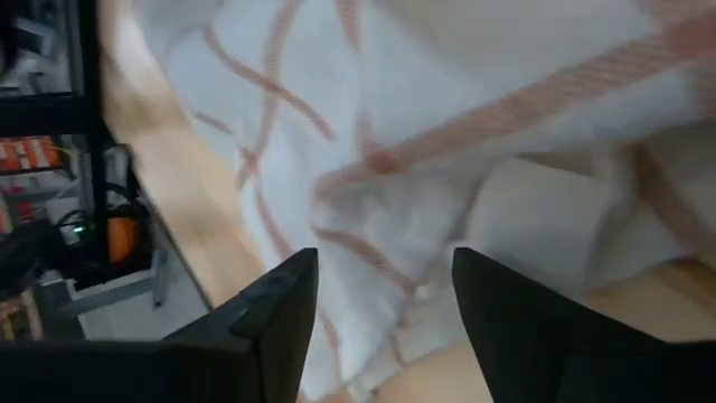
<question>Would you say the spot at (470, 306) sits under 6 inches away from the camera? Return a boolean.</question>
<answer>true</answer>
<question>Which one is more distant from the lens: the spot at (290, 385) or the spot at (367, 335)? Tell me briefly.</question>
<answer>My answer is the spot at (367, 335).</answer>
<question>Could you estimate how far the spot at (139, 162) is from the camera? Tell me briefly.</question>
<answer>Somewhere near 14.9 inches.</answer>
